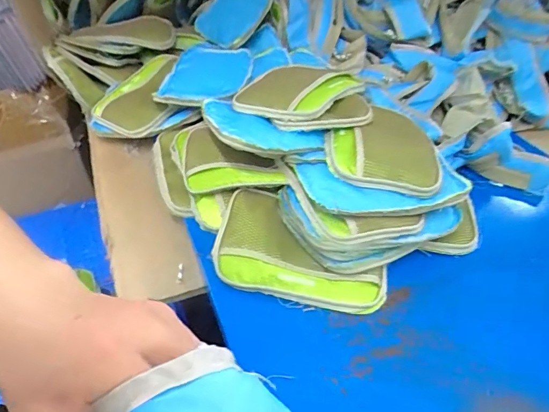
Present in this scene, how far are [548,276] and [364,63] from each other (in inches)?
18.39

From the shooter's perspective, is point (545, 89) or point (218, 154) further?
point (545, 89)

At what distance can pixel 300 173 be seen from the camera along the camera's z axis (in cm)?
48.5

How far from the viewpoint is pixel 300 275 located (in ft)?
1.460

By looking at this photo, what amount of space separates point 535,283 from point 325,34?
559mm

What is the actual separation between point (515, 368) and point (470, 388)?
64 mm

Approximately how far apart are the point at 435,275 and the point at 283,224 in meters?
0.183

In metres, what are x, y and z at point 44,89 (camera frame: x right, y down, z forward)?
(-0.474, -0.240, 0.857)

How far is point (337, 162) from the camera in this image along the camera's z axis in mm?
480

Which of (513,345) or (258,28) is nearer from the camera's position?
(513,345)

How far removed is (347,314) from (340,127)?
227mm

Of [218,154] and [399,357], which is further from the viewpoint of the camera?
[218,154]

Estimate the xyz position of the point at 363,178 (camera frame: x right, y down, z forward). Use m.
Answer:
(0.100, -0.031, 0.467)

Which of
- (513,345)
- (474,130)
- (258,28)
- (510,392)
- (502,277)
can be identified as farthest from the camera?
(258,28)

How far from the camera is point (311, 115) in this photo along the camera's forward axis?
1.608 feet

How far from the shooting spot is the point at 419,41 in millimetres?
762

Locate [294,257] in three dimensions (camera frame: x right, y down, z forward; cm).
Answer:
(2.3, 5.7, 45.8)

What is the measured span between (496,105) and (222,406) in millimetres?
820

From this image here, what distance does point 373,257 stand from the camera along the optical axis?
44.8 cm

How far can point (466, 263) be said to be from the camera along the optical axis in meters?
0.492

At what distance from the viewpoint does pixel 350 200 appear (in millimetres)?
448

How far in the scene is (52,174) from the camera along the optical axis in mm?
963

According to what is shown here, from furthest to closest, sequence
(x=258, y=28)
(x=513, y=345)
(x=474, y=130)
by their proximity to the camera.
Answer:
1. (x=258, y=28)
2. (x=474, y=130)
3. (x=513, y=345)
